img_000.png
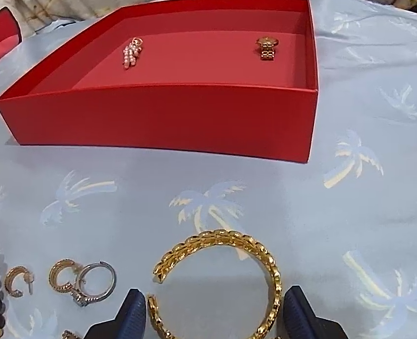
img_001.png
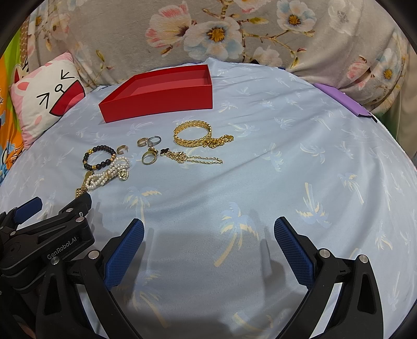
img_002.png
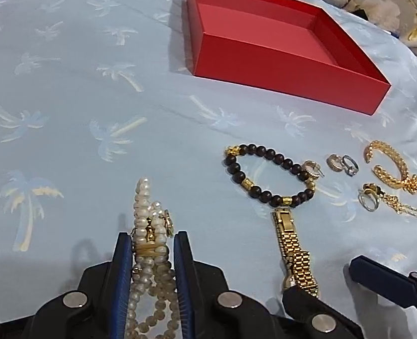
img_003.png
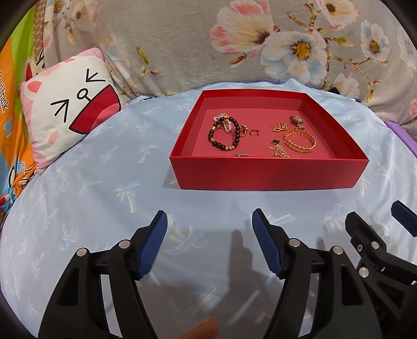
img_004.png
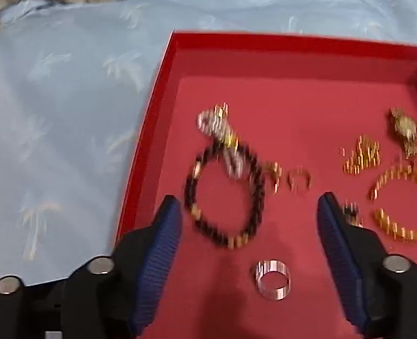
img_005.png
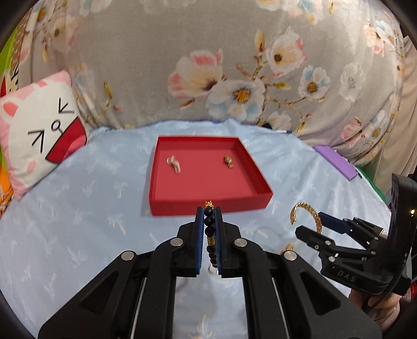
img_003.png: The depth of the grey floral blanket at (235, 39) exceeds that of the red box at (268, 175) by 6.9 inches.
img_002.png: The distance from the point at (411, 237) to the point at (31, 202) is 11.9 inches.
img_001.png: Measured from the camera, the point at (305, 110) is 11.8 inches away.
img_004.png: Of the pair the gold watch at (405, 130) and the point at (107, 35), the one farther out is the point at (107, 35).
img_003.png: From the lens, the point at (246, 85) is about 16.5 inches away.
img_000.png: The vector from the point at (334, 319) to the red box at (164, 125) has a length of 5.5 inches.
